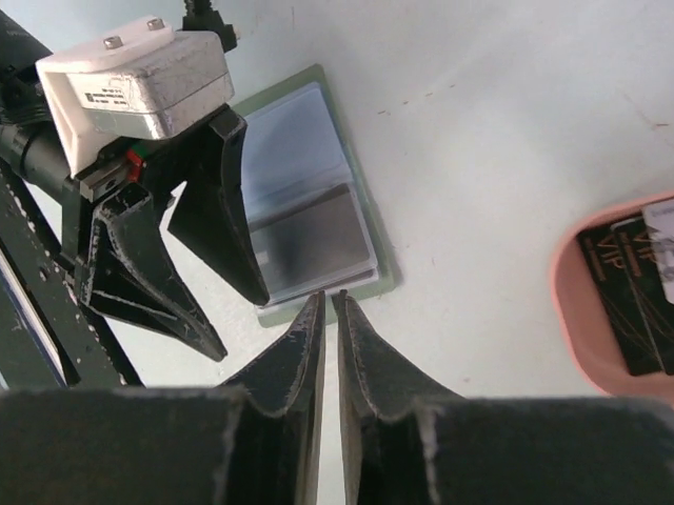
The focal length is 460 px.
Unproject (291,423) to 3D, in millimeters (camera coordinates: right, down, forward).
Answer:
(-4, 15, 41)

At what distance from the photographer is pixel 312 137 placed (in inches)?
12.15

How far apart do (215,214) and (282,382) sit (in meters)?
0.190

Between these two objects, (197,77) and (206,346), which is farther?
(206,346)

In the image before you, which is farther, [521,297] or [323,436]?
[323,436]

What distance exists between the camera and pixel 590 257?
0.253 m

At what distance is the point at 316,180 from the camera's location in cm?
30.5

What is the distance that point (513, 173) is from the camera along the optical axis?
27.1 cm

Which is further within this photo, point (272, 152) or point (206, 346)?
point (272, 152)

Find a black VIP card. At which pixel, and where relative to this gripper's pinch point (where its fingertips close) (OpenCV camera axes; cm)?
(665, 316), offset (17.7, 1.7, 9.1)

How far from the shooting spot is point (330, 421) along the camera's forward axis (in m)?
0.318

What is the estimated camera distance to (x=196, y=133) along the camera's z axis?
21.8cm

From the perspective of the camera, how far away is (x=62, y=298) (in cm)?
39.4

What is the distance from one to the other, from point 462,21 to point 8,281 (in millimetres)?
439

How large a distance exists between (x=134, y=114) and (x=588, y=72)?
24.1cm

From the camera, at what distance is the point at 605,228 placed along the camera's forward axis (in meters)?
0.251

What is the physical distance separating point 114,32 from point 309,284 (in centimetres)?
18.7

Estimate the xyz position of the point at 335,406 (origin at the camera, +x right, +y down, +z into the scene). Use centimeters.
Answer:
(-0.1, 10.7, 31.6)
